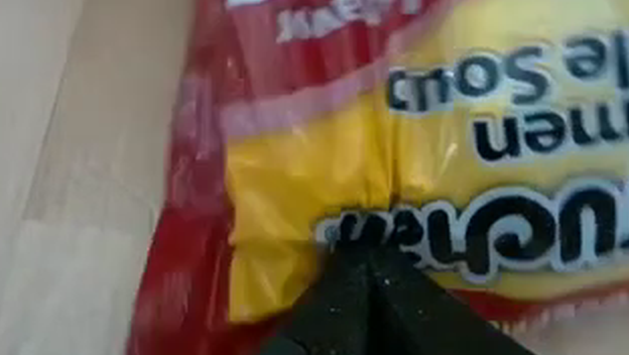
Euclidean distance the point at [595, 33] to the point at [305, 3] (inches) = 2.0
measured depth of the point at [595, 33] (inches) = 4.5
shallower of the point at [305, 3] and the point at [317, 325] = point at [317, 325]
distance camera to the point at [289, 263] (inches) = 4.2
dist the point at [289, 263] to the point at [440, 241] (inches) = 1.0
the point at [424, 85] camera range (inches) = 4.4
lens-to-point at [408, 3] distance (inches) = 4.7
